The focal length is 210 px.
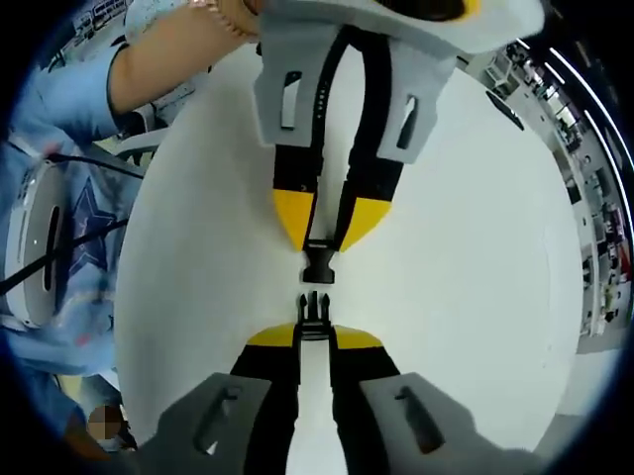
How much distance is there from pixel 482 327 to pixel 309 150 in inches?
8.14

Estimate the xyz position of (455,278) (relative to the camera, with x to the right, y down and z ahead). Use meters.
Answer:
(0.116, 0.035, 0.144)

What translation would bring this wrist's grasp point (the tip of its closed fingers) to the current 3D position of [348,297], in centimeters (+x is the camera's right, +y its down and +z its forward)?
(0.9, -1.6, 0.3)

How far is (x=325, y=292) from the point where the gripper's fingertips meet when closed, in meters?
0.020

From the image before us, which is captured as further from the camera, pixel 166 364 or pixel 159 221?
pixel 159 221

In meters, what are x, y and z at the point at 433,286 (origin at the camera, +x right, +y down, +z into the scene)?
(0.090, 0.039, 0.140)

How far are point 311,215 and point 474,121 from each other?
336 millimetres

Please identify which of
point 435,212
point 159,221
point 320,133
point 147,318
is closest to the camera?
point 320,133

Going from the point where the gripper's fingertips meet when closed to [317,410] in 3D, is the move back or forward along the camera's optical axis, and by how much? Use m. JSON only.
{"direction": "back", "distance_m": 0.022}

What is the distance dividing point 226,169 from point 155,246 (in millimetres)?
81

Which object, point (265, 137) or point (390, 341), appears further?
point (390, 341)

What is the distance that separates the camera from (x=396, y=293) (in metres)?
0.135

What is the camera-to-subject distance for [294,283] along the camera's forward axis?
0.129 meters

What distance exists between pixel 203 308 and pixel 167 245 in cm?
5.3

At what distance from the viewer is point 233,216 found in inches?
5.33

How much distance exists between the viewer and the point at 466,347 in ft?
0.421

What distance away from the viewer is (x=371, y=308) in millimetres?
130

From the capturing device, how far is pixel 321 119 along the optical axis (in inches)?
3.07

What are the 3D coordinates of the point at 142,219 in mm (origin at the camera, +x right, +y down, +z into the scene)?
(-141, -14, 125)

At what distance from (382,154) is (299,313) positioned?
99 millimetres

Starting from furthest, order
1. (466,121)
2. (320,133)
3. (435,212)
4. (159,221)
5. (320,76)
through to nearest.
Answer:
(466,121), (435,212), (159,221), (320,133), (320,76)

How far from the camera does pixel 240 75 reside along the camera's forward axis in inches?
7.15

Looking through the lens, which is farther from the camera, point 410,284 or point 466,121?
point 466,121

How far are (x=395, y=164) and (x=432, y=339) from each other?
0.431 feet

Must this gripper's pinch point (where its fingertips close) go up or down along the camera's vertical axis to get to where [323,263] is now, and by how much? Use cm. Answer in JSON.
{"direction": "up", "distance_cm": 3.9}

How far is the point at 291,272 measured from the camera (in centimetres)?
13.0

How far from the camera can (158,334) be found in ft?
0.342
